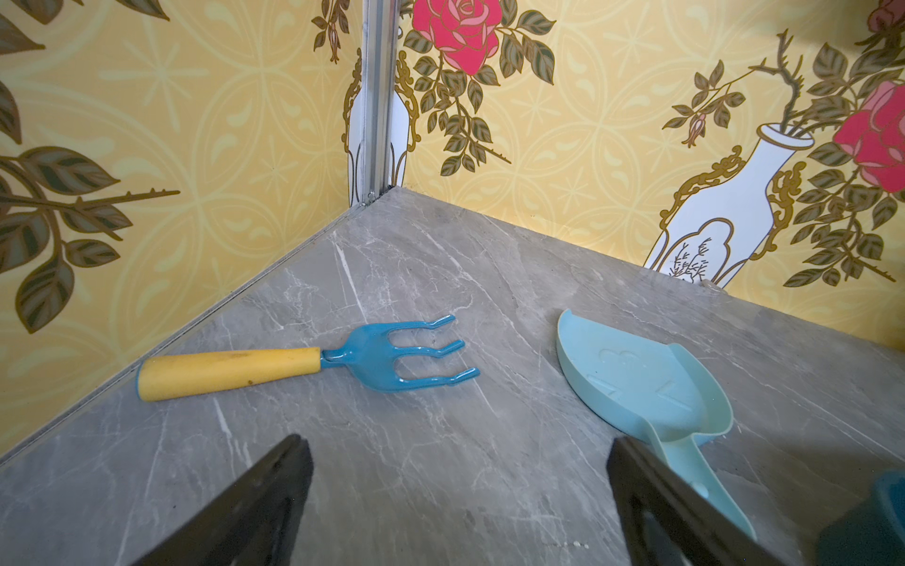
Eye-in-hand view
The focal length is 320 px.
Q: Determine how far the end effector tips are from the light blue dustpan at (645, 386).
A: 10.6 inches
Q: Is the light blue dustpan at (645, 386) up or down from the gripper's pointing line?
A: down
